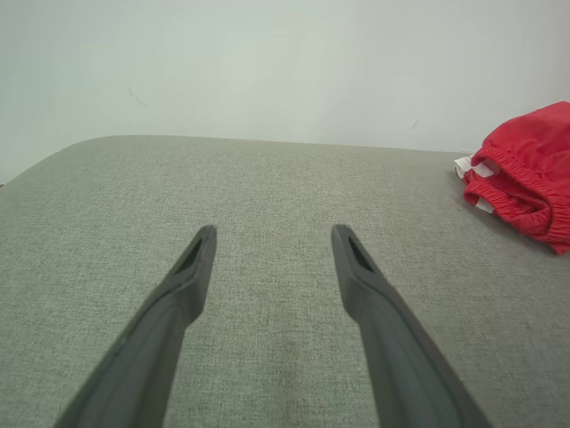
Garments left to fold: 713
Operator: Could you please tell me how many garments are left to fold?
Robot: There are 713 garments left to fold.
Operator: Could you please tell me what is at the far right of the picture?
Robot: It is a crumpled red piece of fabric with gathered edges, likely a garment.
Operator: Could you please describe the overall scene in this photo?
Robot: Two dark gripper fingers reach over a grey, fabric-like surface with a pale wall behind it. A crumpled piece of red fabric with gathered edges and a bit of white lies at the right side, partly cut off by the edge of the picture.
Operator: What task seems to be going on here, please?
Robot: Possibly handling or folding cloth
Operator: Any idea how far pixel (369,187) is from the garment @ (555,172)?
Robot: 0.156 metres
